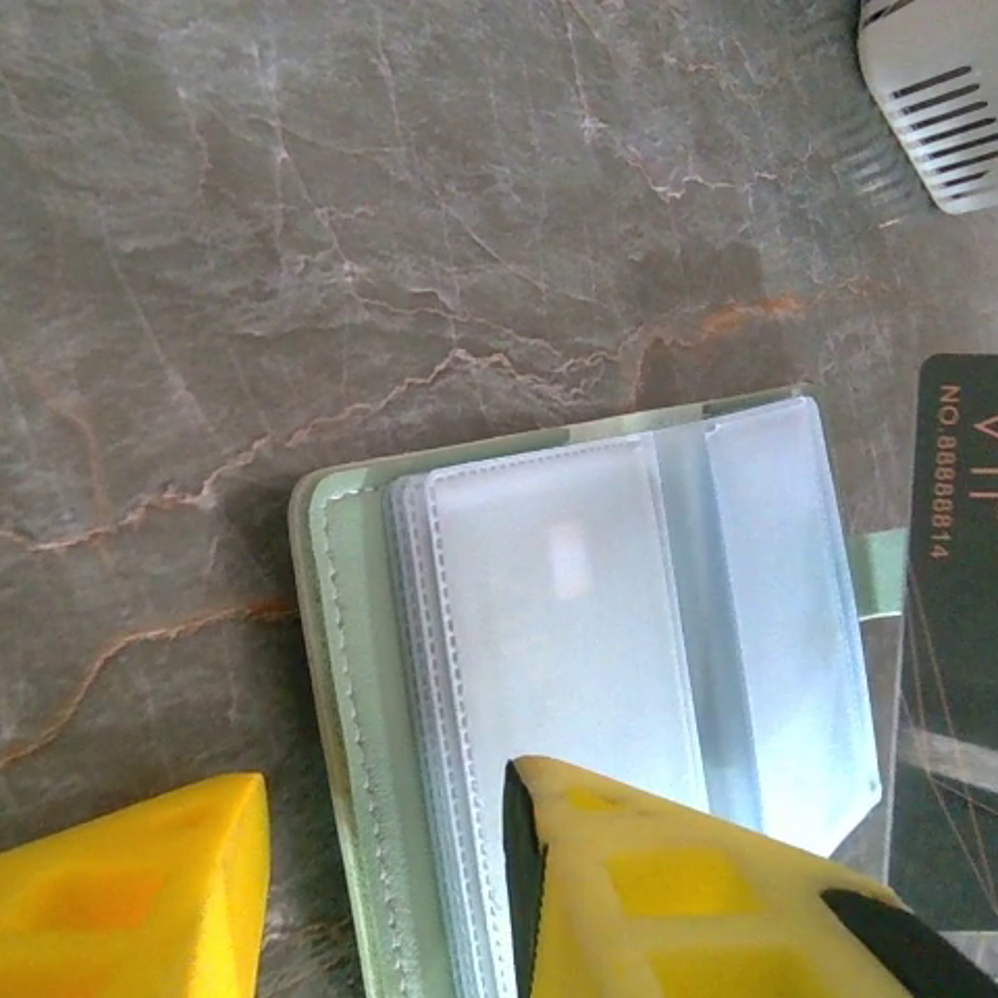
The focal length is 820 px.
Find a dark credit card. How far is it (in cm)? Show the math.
Pixel: (974, 851)
Opposite edges: (975, 356), (975, 928)
Size in the image = 928 - 356 = 572 px
True size ≈ 8.2 cm
Distance = focal length × true size / size in the image = 820 × 8.2 / 572 = 11.8 cm
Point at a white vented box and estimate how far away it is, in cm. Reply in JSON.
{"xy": [961, 71], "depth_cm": 23.0}
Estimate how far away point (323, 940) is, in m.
0.103
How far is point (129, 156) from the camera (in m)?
0.095
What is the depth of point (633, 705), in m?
0.129
